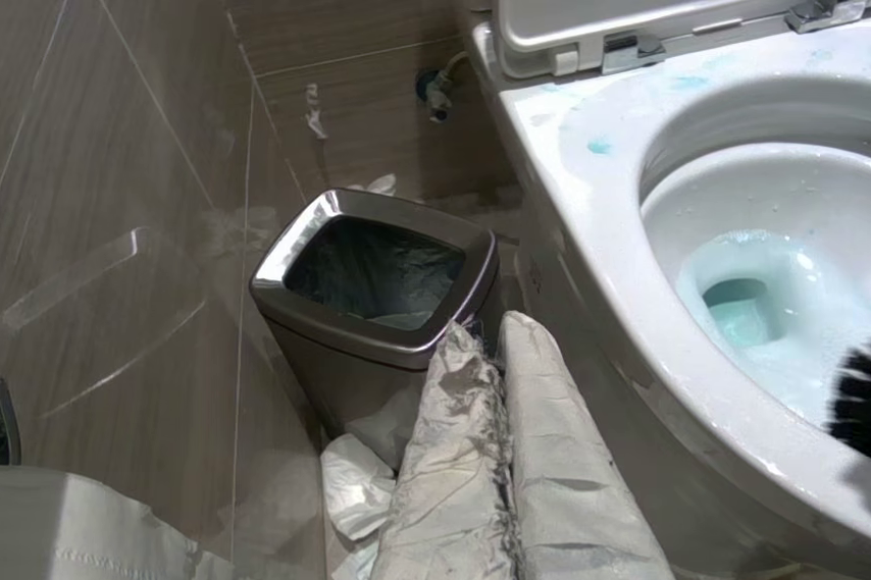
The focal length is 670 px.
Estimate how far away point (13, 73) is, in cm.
34.8
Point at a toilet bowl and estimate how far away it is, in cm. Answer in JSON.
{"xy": [752, 174], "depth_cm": 57.2}
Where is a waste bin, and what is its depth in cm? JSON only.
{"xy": [375, 271], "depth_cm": 75.3}
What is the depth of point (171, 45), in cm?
62.1
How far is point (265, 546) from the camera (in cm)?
55.4
